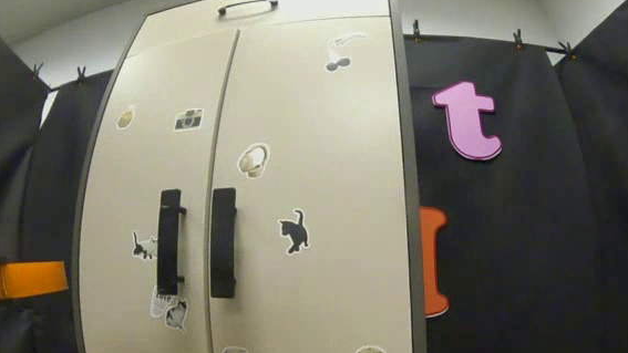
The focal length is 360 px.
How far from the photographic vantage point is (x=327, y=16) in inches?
22.59

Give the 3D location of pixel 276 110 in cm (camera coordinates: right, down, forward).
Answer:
(-5.4, -10.5, 48.2)

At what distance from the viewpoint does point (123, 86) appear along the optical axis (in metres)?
0.594

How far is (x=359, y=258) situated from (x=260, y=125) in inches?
9.40

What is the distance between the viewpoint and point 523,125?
0.887 metres

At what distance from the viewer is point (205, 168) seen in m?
0.466

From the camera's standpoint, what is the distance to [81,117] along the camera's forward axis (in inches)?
35.13

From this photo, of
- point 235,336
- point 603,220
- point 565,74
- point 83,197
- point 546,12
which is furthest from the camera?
point 546,12

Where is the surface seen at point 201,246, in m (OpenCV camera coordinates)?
(-0.148, 0.097, 0.432)

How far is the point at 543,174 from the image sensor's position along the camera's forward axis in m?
0.813

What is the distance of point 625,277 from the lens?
0.563m

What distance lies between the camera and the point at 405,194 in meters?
0.413

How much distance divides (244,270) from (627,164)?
2.929ft

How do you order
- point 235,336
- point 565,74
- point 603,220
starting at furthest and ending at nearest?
point 565,74, point 603,220, point 235,336

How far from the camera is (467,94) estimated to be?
3.085 feet

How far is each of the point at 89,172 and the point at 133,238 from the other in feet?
0.618

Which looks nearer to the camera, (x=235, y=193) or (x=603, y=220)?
(x=235, y=193)

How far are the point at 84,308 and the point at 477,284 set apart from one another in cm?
85.6

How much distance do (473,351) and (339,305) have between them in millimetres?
582

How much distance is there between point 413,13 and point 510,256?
56.18 inches

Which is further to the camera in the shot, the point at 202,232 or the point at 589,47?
the point at 589,47

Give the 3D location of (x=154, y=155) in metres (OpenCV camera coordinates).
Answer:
(-0.245, -0.043, 0.503)

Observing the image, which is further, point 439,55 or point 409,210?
point 439,55
